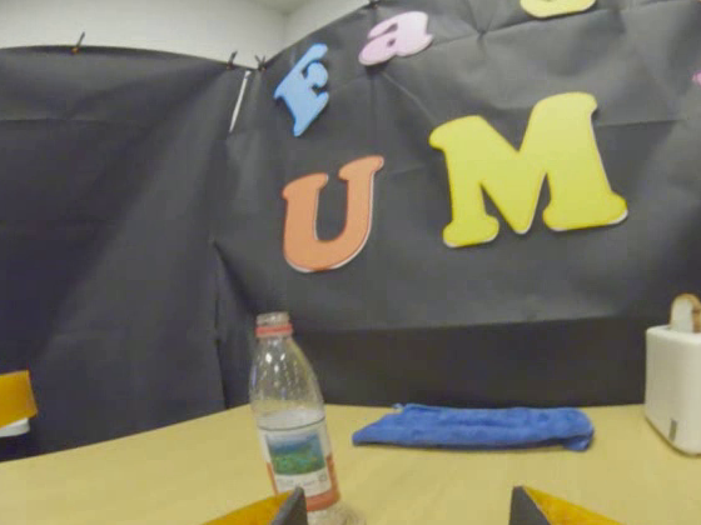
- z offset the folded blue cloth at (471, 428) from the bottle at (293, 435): 21 cm.
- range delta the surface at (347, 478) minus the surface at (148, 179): -75 cm.
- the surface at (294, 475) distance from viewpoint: 27 cm.
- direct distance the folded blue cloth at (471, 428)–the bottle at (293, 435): 32 cm.
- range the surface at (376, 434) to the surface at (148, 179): 111 cm.
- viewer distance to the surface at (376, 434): 54 cm.
